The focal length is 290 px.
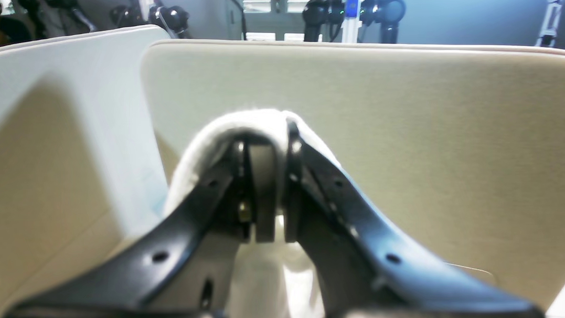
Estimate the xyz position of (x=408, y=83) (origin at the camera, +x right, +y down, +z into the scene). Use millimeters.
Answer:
(165, -98, 369)

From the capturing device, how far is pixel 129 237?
677 mm

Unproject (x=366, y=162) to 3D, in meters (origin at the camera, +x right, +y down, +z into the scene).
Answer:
(0.131, 0.005, 0.444)

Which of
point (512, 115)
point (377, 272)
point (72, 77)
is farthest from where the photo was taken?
point (72, 77)

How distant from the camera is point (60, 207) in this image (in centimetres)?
51.3

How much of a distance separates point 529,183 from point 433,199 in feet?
0.400

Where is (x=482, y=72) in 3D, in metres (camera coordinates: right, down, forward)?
(0.242, -0.104, 0.337)

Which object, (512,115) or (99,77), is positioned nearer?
(512,115)

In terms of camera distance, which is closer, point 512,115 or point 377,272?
point 377,272

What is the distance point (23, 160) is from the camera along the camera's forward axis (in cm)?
44.6

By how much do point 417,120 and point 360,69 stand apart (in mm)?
106

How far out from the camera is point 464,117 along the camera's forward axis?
14.43 inches

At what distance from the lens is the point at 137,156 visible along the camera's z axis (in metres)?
0.673

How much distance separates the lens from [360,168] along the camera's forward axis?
0.452 m

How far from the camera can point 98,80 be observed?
54.7 centimetres

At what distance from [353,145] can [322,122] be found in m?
0.059

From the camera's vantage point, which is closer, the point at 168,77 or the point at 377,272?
the point at 377,272

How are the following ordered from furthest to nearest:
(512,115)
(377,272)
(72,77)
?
(72,77)
(512,115)
(377,272)

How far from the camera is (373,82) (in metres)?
0.384

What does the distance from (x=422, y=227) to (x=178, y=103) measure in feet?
1.508

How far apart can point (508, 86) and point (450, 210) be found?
19.8 cm

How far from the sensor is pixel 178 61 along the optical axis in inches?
17.94

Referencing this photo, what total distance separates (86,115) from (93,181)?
0.424 ft
